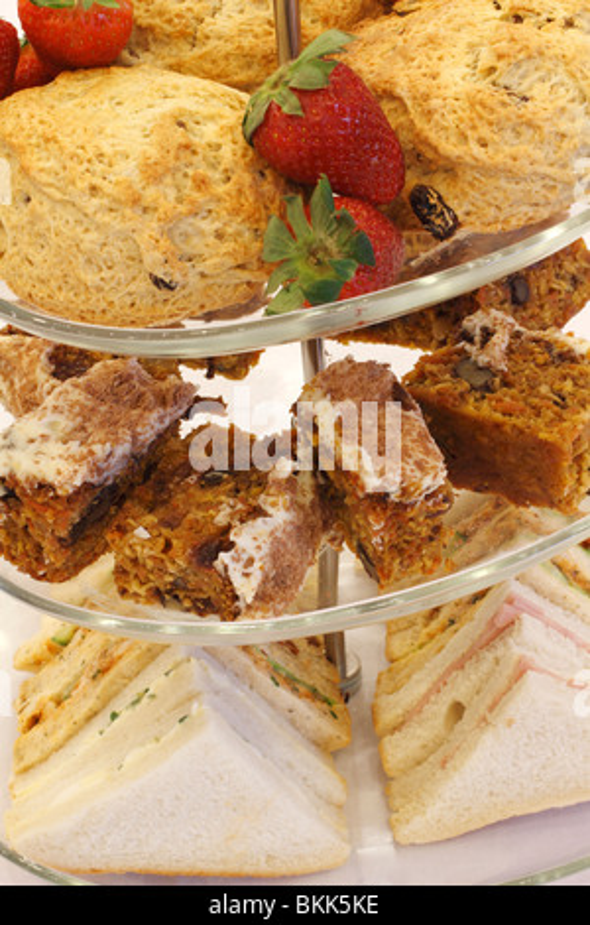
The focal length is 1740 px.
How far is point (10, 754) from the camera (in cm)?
63.5
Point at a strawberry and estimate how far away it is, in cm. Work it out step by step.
Pixel: (325, 126)
Edge pixels: (274, 73), (394, 197)
Size in the image = sqrt((394 - 274)^2 + (197 - 73)^2) = 173 px
Real size: about 4.2 cm
Depth = focal length * real size / size in the image = 1740 * 4.2 / 173 = 42.2 cm
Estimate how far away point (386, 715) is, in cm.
62.4
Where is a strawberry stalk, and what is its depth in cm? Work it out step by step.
Pixel: (313, 252)
Edge pixels: (284, 313), (331, 187)
Size in the image = sqrt((331 - 284)^2 + (313 - 187)^2) = 134 px
Real size: about 3.3 cm
Depth = focal length * real size / size in the image = 1740 * 3.3 / 134 = 42.9 cm
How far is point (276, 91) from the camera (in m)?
0.426
